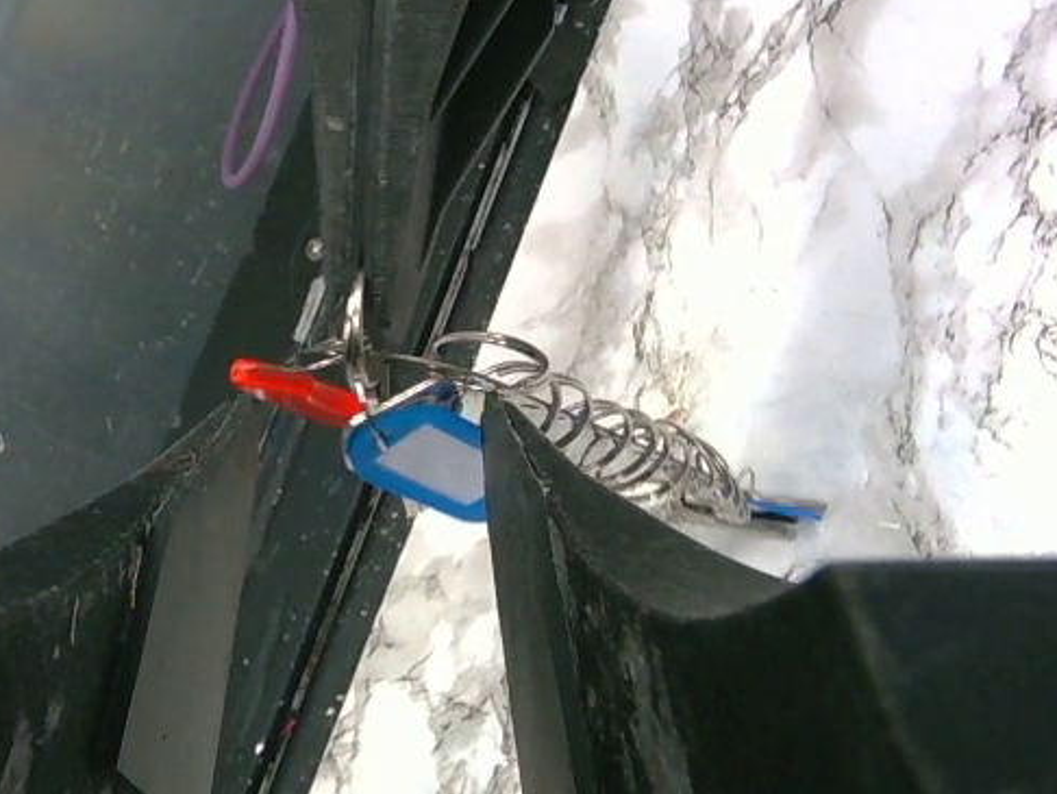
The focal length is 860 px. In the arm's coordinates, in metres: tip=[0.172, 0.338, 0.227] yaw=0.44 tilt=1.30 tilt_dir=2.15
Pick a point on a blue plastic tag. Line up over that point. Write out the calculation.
Blue plastic tag: pixel (420, 453)
Going straight down, the gripper lands at: (374, 426)
Gap right in the picture ≈ 0.004 m
Gap up in the picture ≈ -0.003 m
Picture right, in the arm's axes = (cos(yaw), sin(yaw)) = (cos(0.44), sin(0.44)) = (0.905, 0.426)
Picture up, in the arm's axes = (-sin(yaw), cos(yaw)) = (-0.426, 0.905)
Move = gap right * picture right + gap up * picture up = 0.004 * (0.905, 0.426) + (-0.003) * (-0.426, 0.905) = (0.005, -0.001) m
Goal = tip + move = (0.172, 0.338) + (0.005, -0.001) = (0.177, 0.337) m
Distance to move = sqrt(0.005^2 + (-0.001)^2) = 0.005 m
Lined up before the move (within 0.02 m)? 0.005 < 0.02, so yes
